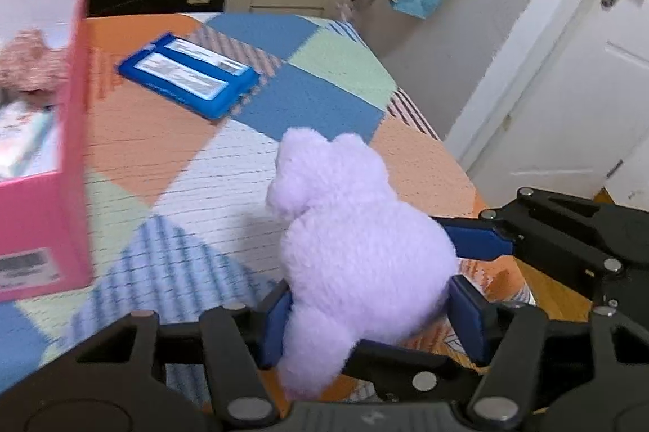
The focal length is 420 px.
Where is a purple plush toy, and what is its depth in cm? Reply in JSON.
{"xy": [360, 253], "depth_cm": 14.2}
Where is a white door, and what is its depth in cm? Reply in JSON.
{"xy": [619, 28], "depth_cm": 86.3}
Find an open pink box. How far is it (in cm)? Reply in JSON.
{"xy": [11, 225], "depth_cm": 14.8}
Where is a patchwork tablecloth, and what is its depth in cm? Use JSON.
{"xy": [309, 90], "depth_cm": 43.4}
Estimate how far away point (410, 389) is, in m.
0.12
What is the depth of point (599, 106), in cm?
111.4
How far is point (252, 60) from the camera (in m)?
0.44
